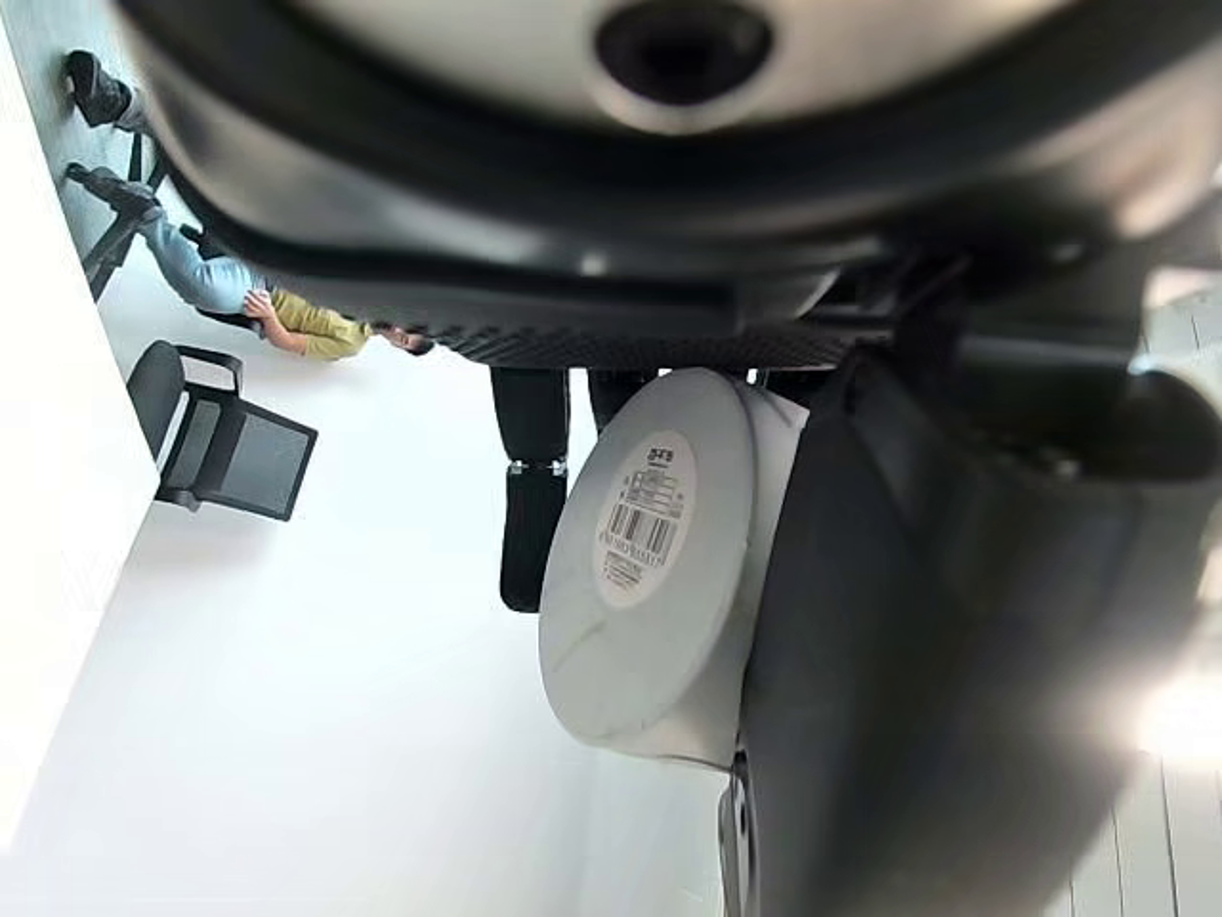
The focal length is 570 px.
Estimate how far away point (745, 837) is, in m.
0.065
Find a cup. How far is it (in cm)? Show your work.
Pixel: (659, 553)
Edges: (620, 749), (702, 368)
Apparent size = sqrt((702 - 620)**2 + (749 - 368)**2) = 390 px
Actual size ~ 5.6 cm
Depth = focal length * actual size / apparent size = 570 * 5.6 / 390 = 8.2 cm
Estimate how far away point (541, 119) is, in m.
0.042
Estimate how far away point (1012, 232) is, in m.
0.042
